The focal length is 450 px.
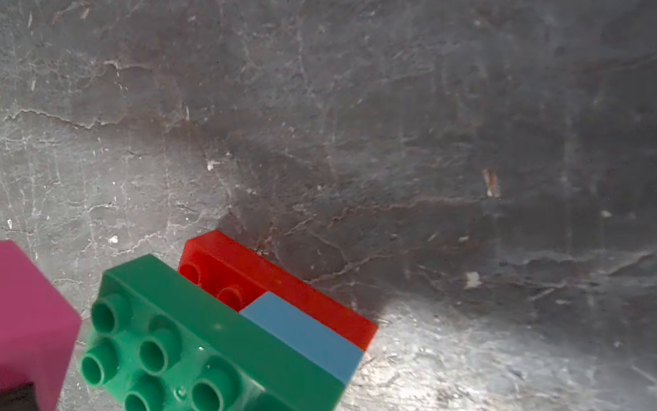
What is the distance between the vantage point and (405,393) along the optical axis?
145 millimetres

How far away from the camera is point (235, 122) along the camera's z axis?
15.1cm

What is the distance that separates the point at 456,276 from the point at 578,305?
2.8 centimetres

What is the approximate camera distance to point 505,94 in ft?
0.43

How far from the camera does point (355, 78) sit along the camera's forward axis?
0.456 feet

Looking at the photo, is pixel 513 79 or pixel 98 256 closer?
pixel 513 79

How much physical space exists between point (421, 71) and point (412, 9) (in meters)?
0.01

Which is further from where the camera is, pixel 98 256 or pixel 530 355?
pixel 98 256

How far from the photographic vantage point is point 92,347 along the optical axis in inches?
4.12

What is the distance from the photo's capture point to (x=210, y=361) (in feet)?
0.32

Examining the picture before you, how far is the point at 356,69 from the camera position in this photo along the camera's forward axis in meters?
0.14

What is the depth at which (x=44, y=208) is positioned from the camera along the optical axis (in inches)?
7.18

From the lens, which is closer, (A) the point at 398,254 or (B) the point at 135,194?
(A) the point at 398,254

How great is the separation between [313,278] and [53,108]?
132 mm

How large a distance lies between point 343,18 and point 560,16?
0.05m

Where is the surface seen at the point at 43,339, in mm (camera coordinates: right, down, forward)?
(-55, 24, 75)

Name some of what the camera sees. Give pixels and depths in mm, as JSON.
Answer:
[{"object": "short blue brick", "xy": [306, 335], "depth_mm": 120}, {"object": "red brick", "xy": [274, 276], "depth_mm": 144}, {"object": "green brick", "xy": [206, 373], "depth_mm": 94}]

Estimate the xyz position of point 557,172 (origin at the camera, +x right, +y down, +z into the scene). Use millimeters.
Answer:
(53, -7, 129)
